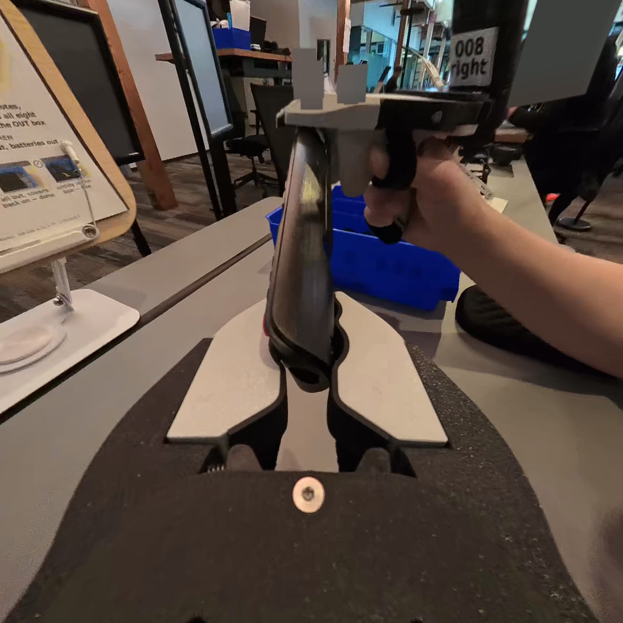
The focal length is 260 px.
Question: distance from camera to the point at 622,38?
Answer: 212.9 centimeters

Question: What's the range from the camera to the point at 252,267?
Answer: 48.7 centimeters

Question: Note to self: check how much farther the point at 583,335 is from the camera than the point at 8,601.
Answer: 7.9 centimeters

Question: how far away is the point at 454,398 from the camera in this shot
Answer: 7.4 centimeters

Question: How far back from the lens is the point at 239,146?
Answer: 276.6 centimeters

